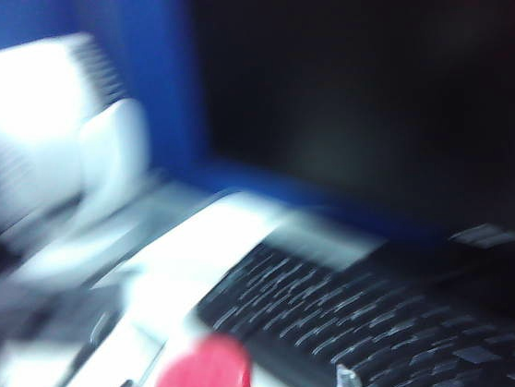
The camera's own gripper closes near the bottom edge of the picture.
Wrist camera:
> if the hand moves 300 millimeters straight ahead, does it still fall short of the keyboard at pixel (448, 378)
A: No B: Yes
A
> left or right to line up w/ the keyboard?
A: right B: left
A
